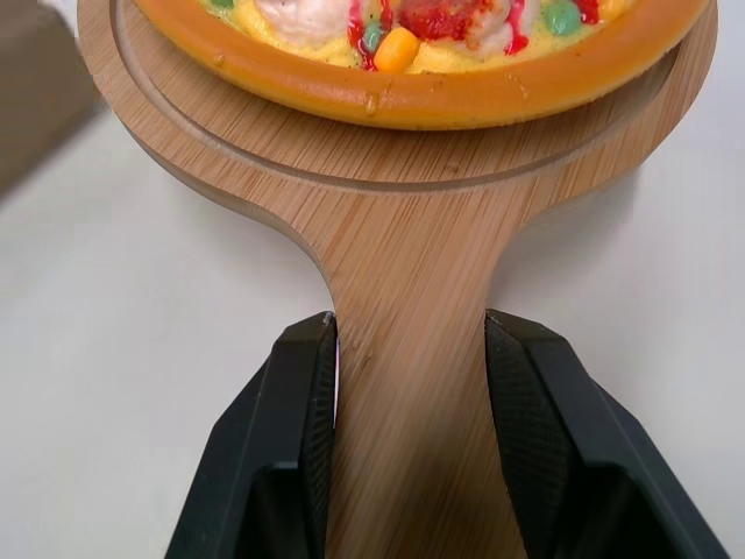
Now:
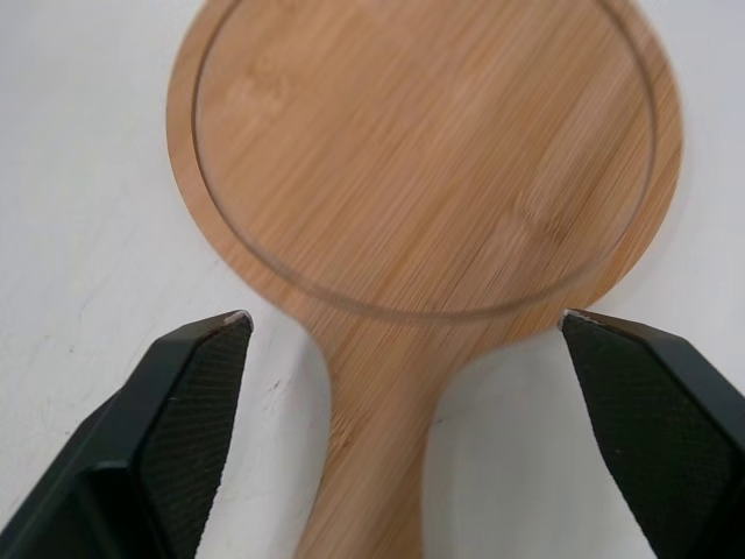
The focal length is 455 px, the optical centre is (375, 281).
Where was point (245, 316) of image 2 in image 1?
on the gripper
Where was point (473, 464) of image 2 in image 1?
out of view
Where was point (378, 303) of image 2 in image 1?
out of view
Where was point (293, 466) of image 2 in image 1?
out of view
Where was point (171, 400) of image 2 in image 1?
on the gripper
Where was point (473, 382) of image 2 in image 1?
out of view
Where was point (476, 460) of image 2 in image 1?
out of view
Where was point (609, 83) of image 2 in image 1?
out of view
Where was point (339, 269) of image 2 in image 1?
out of view
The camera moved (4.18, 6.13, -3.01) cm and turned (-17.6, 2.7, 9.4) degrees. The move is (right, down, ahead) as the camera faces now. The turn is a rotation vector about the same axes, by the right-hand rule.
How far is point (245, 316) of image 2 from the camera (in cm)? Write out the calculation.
In image 1: it moves with the camera, so can't triangulate
Estimated depth ≈ 9.9 cm
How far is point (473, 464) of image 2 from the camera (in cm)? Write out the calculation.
In image 1: out of view, so can't triangulate
Estimated depth ≈ 13.8 cm
